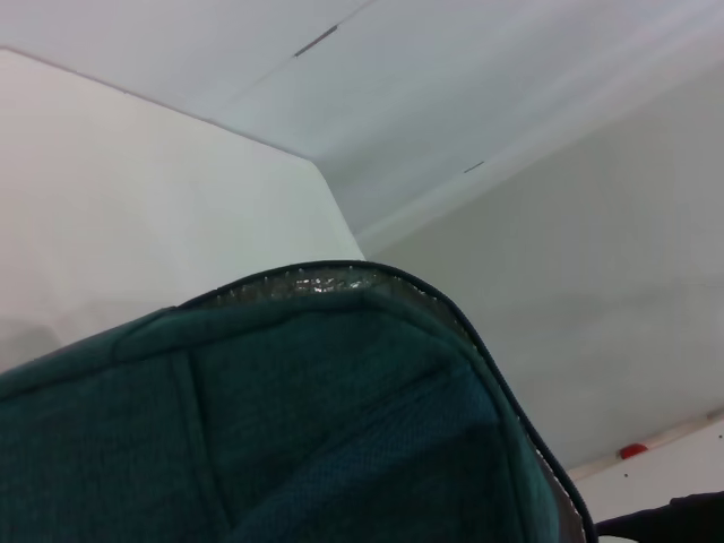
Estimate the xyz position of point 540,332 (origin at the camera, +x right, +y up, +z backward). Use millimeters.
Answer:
(381, -119, -1425)

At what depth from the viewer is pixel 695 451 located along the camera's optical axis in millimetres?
1375

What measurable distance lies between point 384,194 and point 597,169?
517 millimetres

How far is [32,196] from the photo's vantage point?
37.3 centimetres

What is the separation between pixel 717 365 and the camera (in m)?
1.371

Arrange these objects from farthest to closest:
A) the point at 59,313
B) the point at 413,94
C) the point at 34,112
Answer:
the point at 413,94, the point at 34,112, the point at 59,313

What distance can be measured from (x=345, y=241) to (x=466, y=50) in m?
0.243

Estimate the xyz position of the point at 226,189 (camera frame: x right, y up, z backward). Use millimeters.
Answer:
(-108, 72, -582)

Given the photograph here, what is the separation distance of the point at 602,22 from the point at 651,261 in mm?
683

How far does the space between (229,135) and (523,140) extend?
26.70 inches

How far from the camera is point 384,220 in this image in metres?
1.258

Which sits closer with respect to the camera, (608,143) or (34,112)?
(34,112)

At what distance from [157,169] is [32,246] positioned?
15.8 cm

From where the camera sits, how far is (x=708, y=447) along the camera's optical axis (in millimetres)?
1369

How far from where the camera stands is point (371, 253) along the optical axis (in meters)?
1.475

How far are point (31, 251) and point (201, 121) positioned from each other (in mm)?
277

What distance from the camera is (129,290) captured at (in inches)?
16.12

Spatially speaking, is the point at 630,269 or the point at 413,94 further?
the point at 630,269

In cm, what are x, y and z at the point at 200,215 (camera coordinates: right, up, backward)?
(-11.7, 4.5, -52.3)

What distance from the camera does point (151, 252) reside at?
44.6 cm

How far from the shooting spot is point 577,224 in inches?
54.54

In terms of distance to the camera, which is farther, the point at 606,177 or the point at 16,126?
the point at 606,177

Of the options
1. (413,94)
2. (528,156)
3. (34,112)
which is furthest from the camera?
(528,156)
